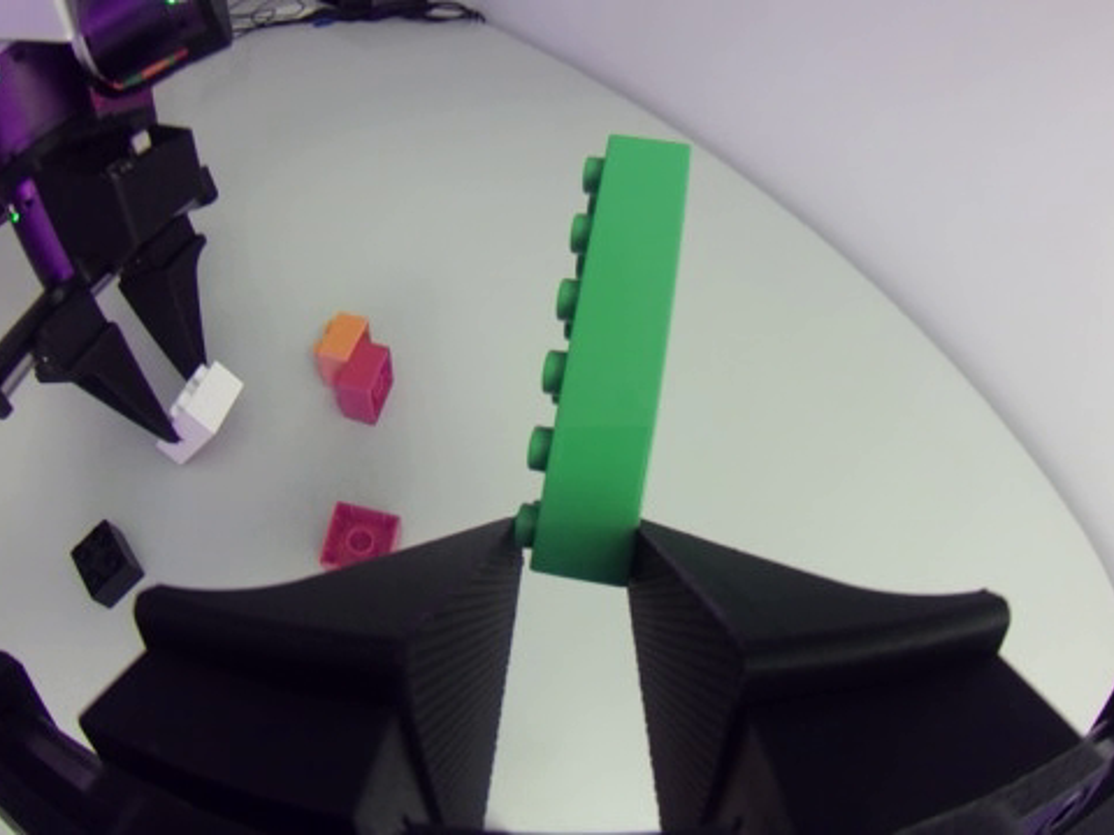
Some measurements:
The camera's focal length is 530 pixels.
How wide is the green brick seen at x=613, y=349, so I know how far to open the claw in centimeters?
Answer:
2.3
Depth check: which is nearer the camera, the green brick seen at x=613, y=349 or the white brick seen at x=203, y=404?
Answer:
green brick
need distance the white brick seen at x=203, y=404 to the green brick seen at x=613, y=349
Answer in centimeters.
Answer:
19.4
